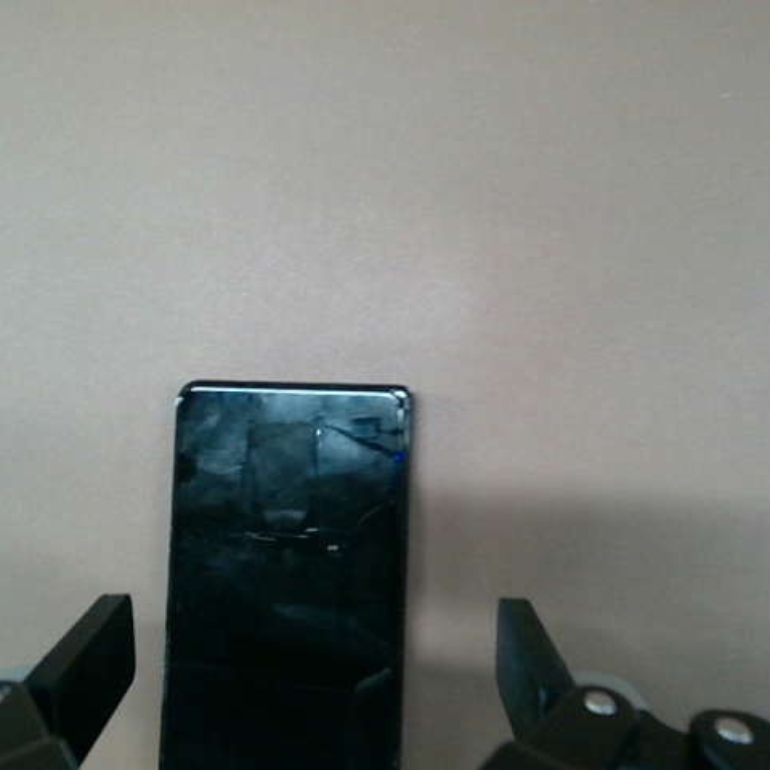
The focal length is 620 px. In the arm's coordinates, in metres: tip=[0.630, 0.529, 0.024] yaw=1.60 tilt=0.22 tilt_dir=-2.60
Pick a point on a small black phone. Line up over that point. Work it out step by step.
Small black phone: at (287, 549)
Spot straight below the gripper: (331, 596)
Offset right in the picture ≈ -0.013 m
Offset up in the picture ≈ 0.013 m
Picture right, in the arm's axes = (cos(yaw), sin(yaw)) = (cos(1.60), sin(1.60)) = (-0.029, 1.000)
Picture up, in the arm's axes = (-sin(yaw), cos(yaw)) = (-1.000, -0.029)
Move = offset right × picture right + offset up × picture up = -0.013 × (-0.029, 1.000) + 0.013 × (-1.000, -0.029) = (-0.013, -0.013) m
Target = tip + move = (0.630, 0.529) + (-0.013, -0.013) = (0.617, 0.516) m
Distance to move = √((-0.013)² + (-0.013)²) = 0.018 m
Lined up already (within 0.02 m)? 0.018 < 0.02, so yes
